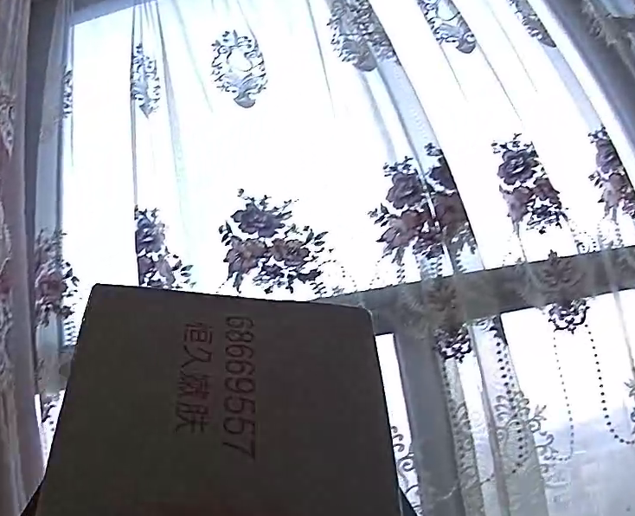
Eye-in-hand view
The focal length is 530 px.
Query: Quick one: the surface at 590,506 or the surface at 551,135, which is farther out from the camera? Answer in a sentence.
Result: Between the surface at 551,135 and the surface at 590,506, the greater distance from the camera belongs to the surface at 551,135.
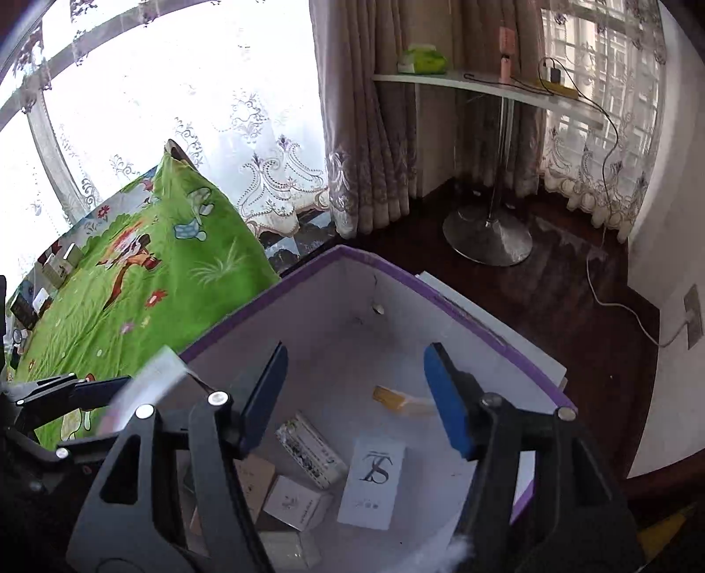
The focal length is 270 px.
Query: Quick one: the surface at 380,417 or the surface at 313,58, which is farther out from the camera? Answer in a sentence.
Result: Between the surface at 313,58 and the surface at 380,417, the greater distance from the camera belongs to the surface at 313,58.
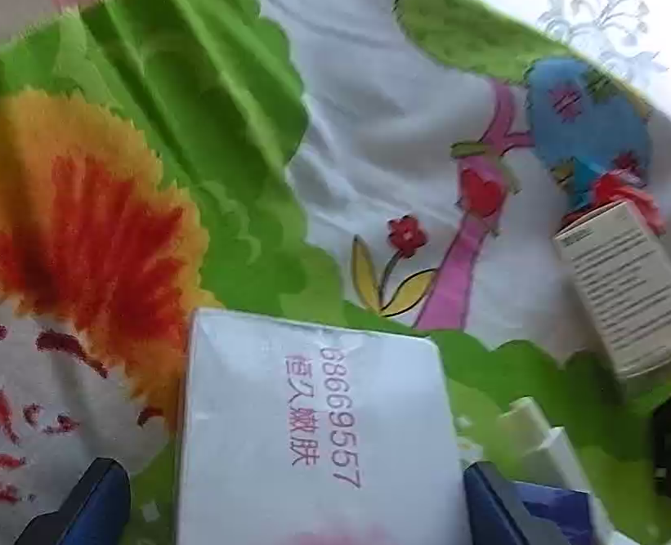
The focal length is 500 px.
Query: Quick one: the surface at 561,162 or the surface at 114,221, which is farther out from the camera? Answer in a sentence.
Result: Between the surface at 114,221 and the surface at 561,162, the greater distance from the camera belongs to the surface at 561,162.
